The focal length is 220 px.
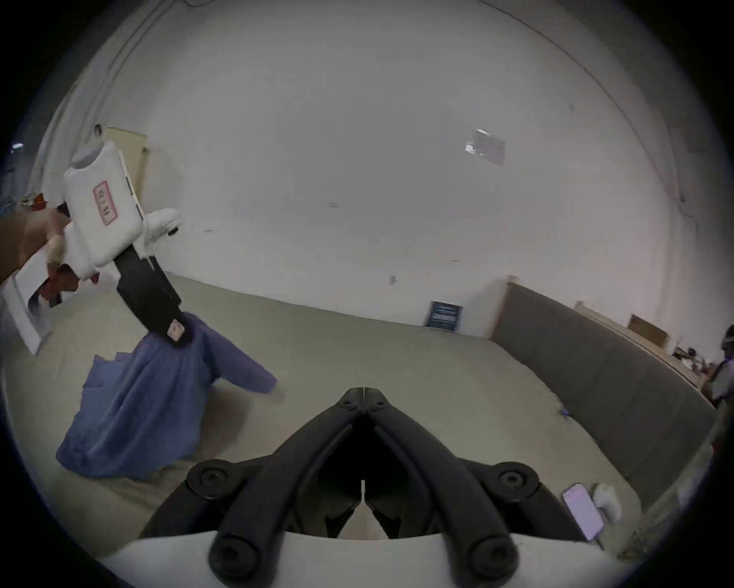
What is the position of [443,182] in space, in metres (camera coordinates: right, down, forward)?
(0.351, -0.515, 0.876)

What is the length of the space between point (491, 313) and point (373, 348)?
0.759m

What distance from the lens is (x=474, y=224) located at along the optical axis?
93.7 centimetres

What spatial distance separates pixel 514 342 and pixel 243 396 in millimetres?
999

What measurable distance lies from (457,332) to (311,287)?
787 mm

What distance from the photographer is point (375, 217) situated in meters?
0.917

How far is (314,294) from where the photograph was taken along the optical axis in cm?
100.0

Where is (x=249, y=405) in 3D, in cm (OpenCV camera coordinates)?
(-23.7, 22.4, 36.1)

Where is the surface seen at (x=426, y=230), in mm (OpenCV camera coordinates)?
(270, -291, 941)

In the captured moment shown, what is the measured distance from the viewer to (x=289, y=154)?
812 mm

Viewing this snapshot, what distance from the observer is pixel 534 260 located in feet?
3.272

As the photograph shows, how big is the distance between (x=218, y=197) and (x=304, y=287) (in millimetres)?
645

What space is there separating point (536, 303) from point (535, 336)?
5.61 inches

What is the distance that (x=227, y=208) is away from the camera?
0.863 metres

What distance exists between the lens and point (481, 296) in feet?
3.422

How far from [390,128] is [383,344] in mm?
927

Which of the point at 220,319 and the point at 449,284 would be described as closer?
the point at 220,319

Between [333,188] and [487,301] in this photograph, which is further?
[487,301]

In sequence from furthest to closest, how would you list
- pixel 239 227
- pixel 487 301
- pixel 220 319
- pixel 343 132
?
pixel 487 301, pixel 239 227, pixel 343 132, pixel 220 319

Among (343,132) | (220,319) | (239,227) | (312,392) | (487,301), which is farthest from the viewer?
(487,301)

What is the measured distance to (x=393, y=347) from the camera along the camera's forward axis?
2.450 ft

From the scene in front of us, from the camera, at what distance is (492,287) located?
3.388 ft

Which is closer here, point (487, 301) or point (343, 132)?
point (343, 132)
